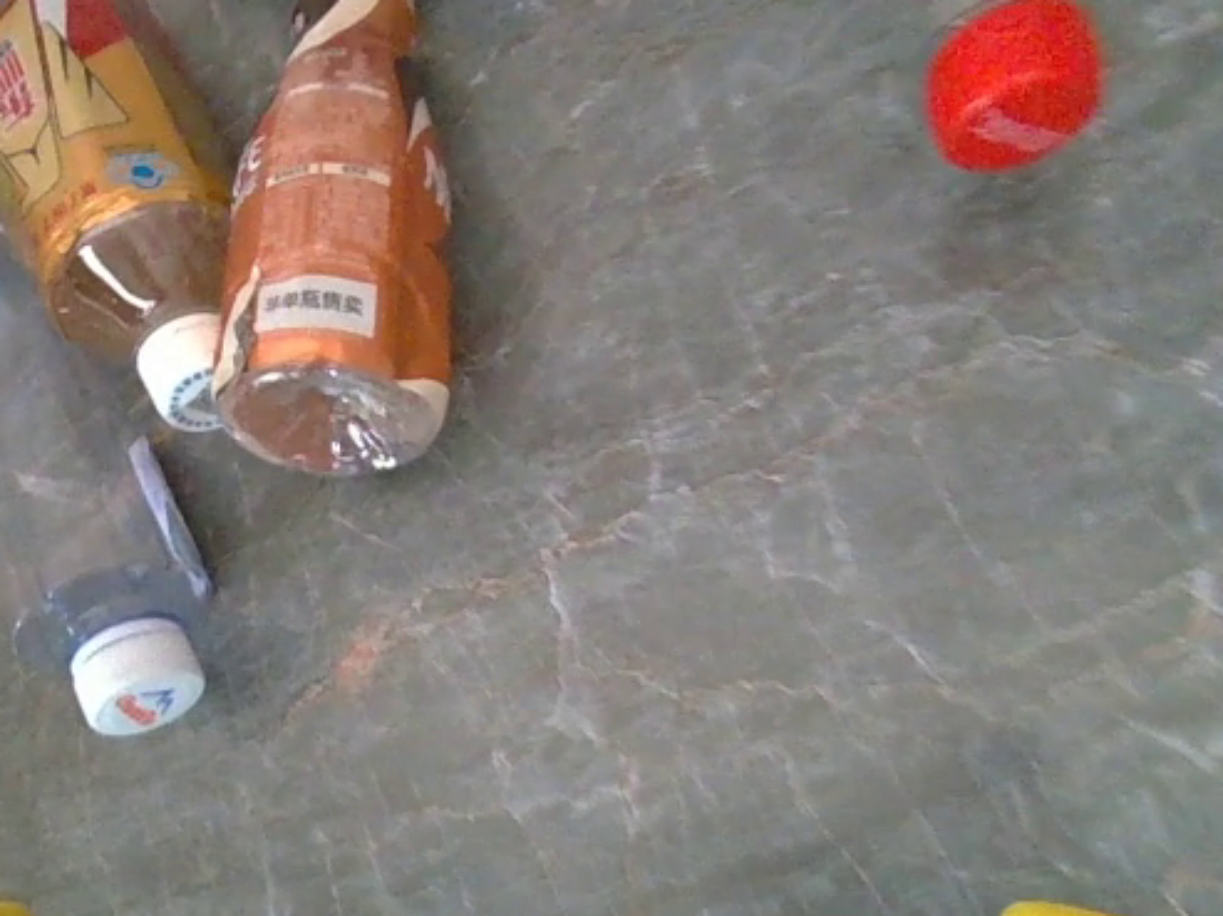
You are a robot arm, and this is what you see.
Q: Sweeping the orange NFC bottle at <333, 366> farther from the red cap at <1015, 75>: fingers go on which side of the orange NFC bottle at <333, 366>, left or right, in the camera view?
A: right
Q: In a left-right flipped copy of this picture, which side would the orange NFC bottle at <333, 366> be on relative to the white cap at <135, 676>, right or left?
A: left
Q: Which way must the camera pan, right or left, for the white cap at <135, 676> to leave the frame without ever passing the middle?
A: right
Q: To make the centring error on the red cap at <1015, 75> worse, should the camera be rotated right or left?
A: left
